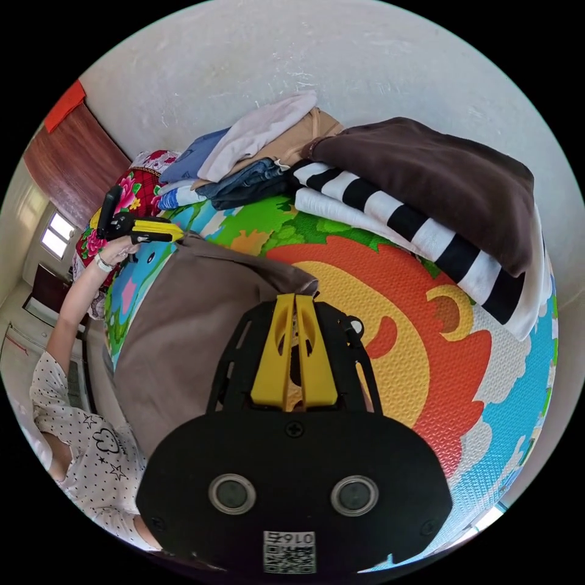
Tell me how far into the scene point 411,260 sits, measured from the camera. about 0.232 meters
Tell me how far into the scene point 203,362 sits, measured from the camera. about 0.262 meters
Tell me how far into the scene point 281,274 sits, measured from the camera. about 0.265 meters
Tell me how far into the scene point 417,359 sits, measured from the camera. about 0.170 meters
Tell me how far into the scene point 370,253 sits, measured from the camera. about 0.261 meters
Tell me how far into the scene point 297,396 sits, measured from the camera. about 0.196 meters
